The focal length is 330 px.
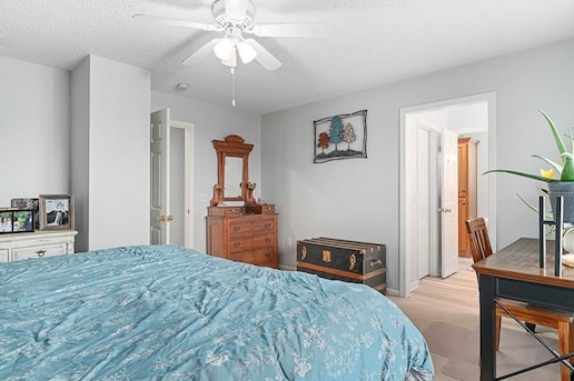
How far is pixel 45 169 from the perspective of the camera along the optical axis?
3124 millimetres

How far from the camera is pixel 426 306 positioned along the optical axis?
3.66 meters

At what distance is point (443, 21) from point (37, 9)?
289cm

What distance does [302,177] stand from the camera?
4937mm

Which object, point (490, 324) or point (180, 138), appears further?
point (180, 138)

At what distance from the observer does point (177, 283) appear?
1581 millimetres

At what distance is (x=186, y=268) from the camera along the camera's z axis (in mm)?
1869

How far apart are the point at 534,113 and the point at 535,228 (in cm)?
102

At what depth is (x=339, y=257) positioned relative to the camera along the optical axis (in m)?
3.93

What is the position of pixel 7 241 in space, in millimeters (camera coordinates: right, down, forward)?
(-2271, 414, 2539)

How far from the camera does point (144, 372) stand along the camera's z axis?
2.79ft

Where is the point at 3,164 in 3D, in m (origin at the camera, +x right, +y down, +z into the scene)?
(-2.63, -0.24, 2.89)

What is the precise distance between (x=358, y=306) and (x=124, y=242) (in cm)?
261

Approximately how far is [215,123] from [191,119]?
15.6 inches

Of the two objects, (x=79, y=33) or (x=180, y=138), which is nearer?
(x=79, y=33)

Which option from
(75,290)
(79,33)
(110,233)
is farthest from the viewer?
(110,233)

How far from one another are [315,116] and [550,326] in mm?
3438

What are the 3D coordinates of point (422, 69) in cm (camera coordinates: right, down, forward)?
(139, -126, 349)

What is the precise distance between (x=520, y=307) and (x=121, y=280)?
8.28ft

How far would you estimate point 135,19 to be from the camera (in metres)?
2.32

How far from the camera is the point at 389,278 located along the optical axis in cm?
406

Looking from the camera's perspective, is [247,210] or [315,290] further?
[247,210]

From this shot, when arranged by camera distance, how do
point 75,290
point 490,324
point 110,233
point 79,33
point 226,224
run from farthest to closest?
point 226,224
point 110,233
point 79,33
point 490,324
point 75,290
